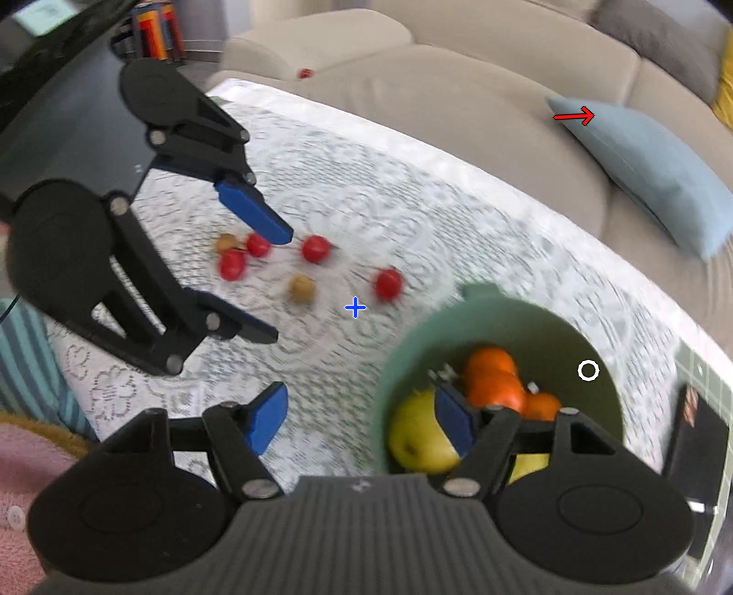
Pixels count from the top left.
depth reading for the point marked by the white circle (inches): 9.0
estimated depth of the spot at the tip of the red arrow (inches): 19.0
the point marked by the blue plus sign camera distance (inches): 13.1
